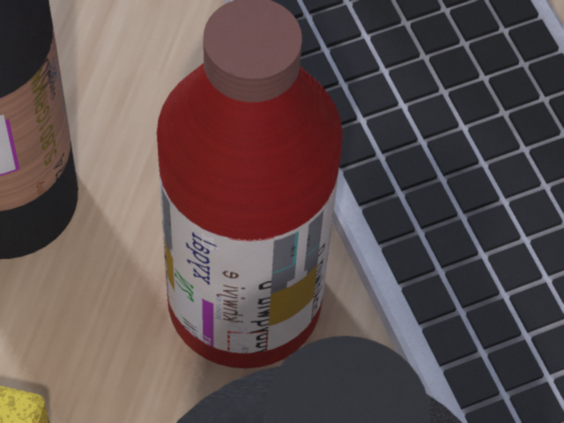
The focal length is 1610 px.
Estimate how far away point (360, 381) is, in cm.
29.4
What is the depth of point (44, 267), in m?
0.650
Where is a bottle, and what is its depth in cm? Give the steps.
Position in the image: (248, 189)
Edges: (159, 184), (337, 184)
Size in pixels = 337 - 159 = 178 px
True size: about 6.0 cm
Depth = focal length * true size / size in pixels = 1610 * 6.0 / 178 = 54.3 cm
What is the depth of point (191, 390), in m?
0.626
